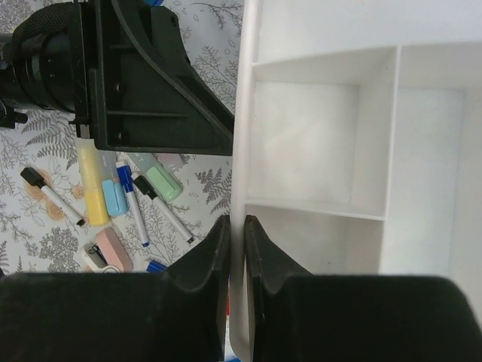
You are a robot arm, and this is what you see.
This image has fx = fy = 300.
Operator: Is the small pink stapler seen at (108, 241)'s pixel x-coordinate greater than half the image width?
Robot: no
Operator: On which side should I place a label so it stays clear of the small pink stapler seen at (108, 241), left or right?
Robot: right
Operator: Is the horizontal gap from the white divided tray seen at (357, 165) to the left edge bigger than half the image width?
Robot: yes
